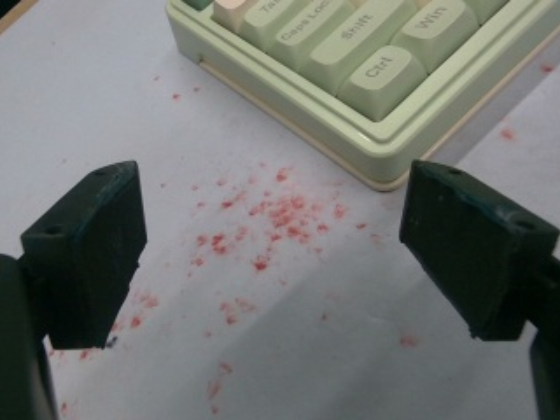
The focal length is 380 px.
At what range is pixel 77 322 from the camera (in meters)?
0.077

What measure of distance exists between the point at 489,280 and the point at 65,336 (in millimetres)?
92

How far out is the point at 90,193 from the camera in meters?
0.087

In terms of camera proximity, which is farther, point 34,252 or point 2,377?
point 34,252

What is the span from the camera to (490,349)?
0.553ft

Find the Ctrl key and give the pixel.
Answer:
(385, 79)

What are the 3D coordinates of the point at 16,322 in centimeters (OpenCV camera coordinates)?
(-4.2, 1.8, 5.7)

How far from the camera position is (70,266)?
72 mm

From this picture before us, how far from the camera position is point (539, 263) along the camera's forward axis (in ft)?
0.262

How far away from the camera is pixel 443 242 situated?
100mm

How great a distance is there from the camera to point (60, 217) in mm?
77

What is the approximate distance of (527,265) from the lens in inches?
3.13

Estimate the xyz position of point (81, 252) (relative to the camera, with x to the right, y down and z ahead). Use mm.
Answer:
(-40, 9, 73)

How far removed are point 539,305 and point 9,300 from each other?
10.0 cm

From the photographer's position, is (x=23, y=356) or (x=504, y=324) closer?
(x=23, y=356)
